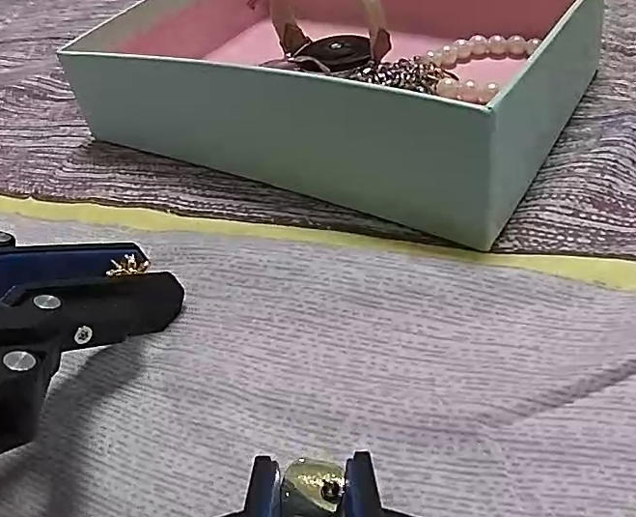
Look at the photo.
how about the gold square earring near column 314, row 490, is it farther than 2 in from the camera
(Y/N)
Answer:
Y
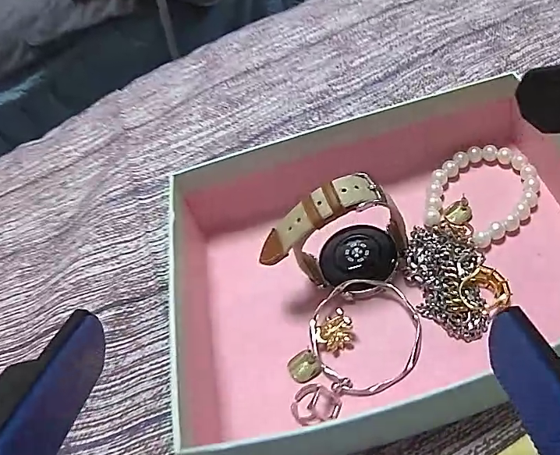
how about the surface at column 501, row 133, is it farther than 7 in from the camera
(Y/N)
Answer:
Y
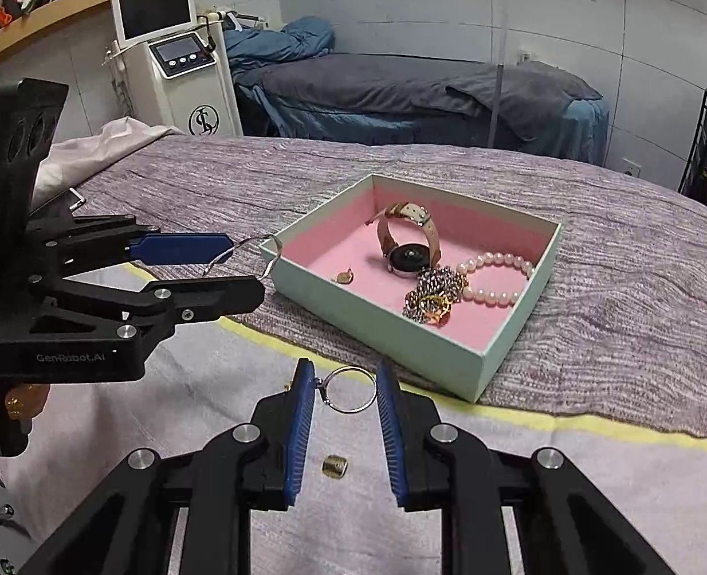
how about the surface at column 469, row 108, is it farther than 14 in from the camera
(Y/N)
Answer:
Y
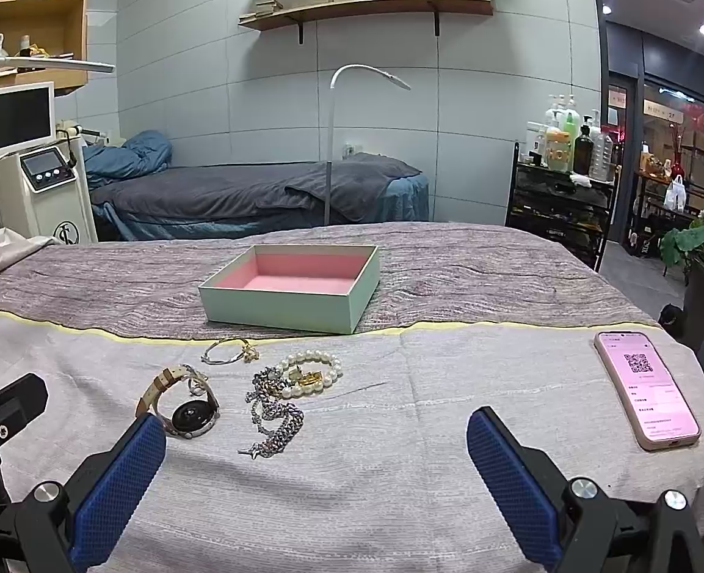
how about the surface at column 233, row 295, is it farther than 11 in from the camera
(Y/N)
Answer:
Y
